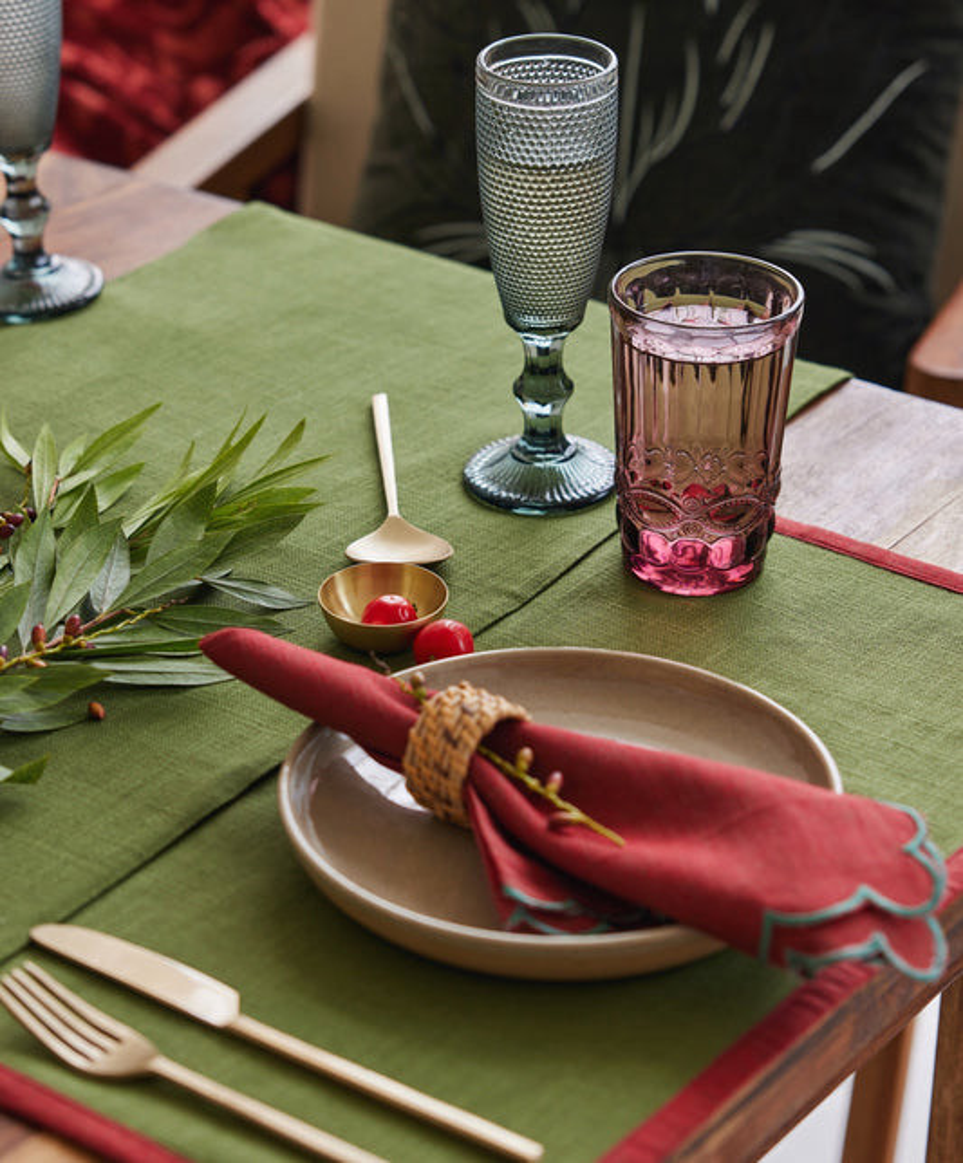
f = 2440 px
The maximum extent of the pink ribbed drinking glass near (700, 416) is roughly 140 mm.
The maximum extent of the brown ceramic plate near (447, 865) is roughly 180 mm.
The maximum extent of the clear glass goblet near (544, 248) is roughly 208 mm.
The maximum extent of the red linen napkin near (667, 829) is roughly 263 mm.
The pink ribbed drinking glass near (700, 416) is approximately 69 mm in width.
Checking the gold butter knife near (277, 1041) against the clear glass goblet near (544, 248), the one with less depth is the gold butter knife.
